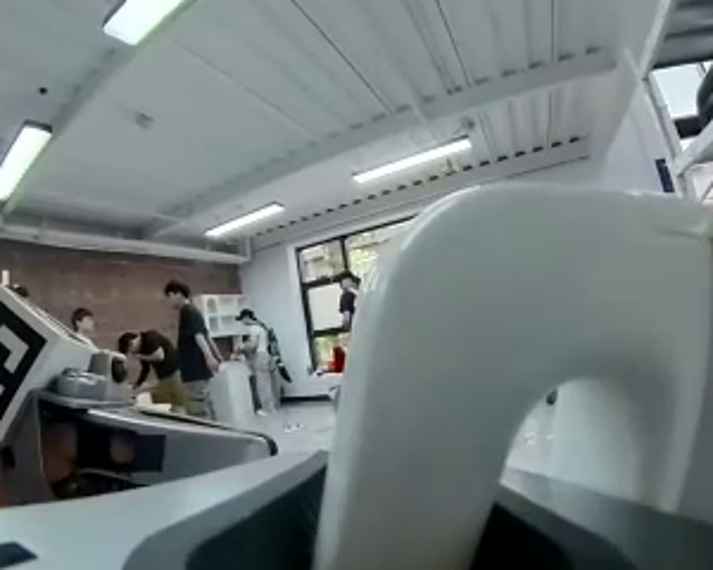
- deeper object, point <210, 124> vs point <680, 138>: point <680, 138>
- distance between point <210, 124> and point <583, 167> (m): 4.3
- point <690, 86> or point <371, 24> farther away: point <690, 86>
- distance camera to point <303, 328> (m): 5.2
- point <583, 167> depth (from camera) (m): 3.9
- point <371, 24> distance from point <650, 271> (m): 2.6
